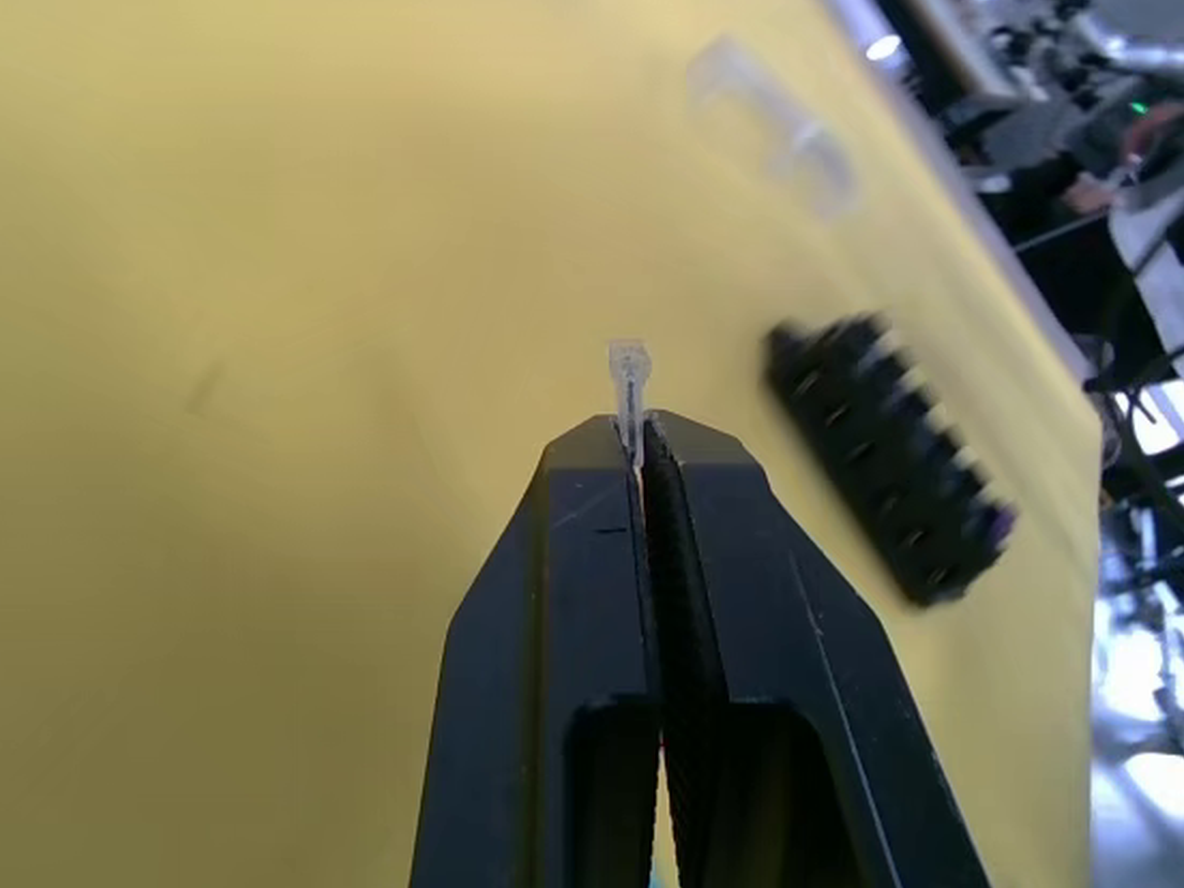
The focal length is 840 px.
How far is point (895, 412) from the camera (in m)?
0.264
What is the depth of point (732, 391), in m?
0.253
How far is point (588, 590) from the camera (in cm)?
6.4
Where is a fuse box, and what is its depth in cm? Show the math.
Pixel: (884, 485)
Endpoints: (812, 330), (974, 578)
Size in the image = √((974 − 812)² + (578 − 330)²) = 296 px
Real size ≈ 9.3 cm
Distance from the camera = focal length × real size ÷ size in the image = 840 × 9.3 ÷ 296 = 26.4 cm
